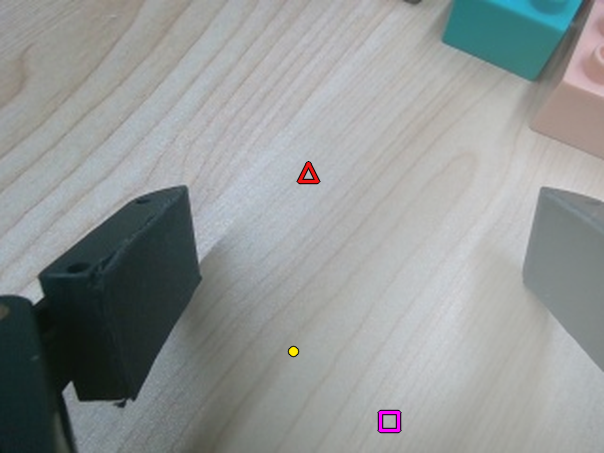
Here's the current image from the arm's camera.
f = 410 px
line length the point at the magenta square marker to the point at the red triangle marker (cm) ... 6.5
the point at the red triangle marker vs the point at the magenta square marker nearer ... point at the magenta square marker
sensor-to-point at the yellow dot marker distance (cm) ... 9.5
